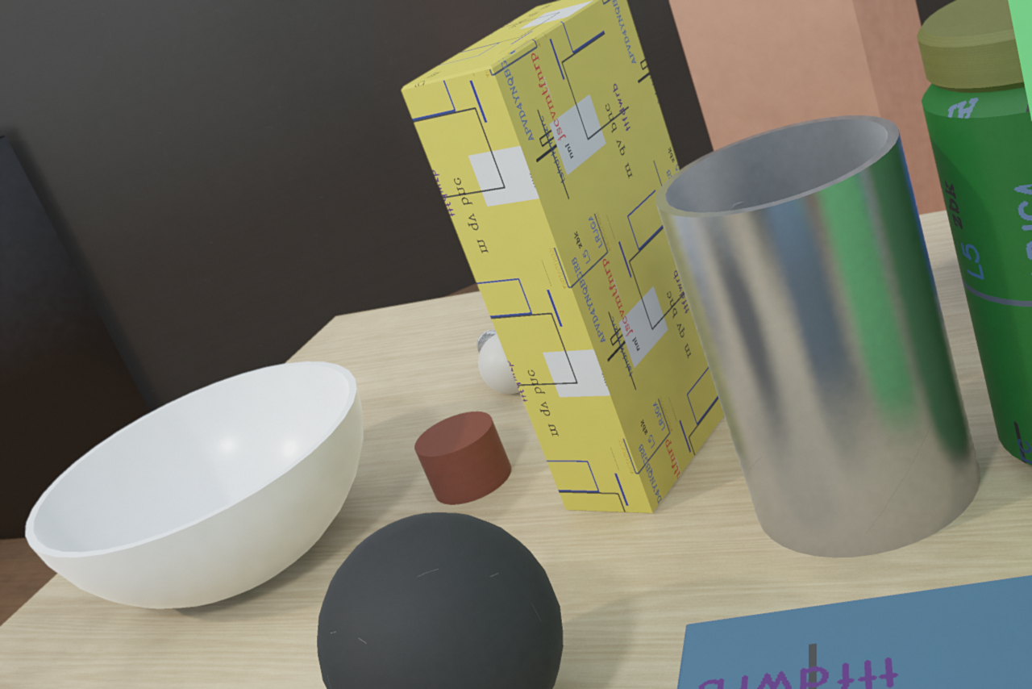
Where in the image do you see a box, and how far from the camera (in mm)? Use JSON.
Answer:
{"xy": [574, 244], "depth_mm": 386}

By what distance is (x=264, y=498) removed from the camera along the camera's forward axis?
1.384 feet

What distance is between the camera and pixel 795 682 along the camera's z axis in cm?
22.8

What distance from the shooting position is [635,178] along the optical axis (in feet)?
1.367

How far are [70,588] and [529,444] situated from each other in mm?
208

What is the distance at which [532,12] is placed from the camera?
42.7 cm

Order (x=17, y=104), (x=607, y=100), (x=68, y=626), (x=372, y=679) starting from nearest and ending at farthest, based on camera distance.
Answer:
(x=372, y=679)
(x=607, y=100)
(x=68, y=626)
(x=17, y=104)

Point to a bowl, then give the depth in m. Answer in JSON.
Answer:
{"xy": [201, 478], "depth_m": 0.532}

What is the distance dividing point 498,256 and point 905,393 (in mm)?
132

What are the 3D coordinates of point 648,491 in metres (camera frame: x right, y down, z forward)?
(0.045, 0.050, 0.413)

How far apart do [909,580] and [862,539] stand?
1.9 centimetres

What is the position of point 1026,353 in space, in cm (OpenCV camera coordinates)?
(14.0, 0.3, 33.6)

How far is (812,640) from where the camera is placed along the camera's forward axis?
0.236 meters

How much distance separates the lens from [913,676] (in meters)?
0.219

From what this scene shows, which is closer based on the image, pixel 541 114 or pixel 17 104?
pixel 541 114

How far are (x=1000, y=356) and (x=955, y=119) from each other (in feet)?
0.236

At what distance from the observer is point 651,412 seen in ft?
1.368

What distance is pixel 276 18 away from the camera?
3377 mm

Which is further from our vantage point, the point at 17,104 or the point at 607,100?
the point at 17,104
